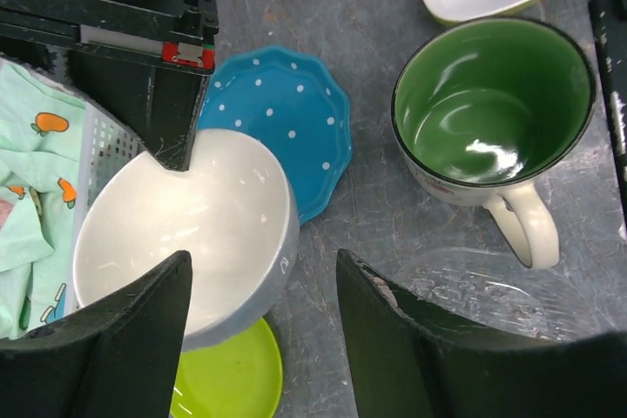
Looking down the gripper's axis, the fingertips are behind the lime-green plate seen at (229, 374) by 3 centimeters.
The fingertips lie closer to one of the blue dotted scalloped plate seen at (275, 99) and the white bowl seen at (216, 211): the white bowl.
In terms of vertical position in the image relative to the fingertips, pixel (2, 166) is further up.
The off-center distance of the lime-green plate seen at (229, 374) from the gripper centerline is 4 centimeters to the left.
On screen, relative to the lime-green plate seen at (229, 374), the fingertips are higher.
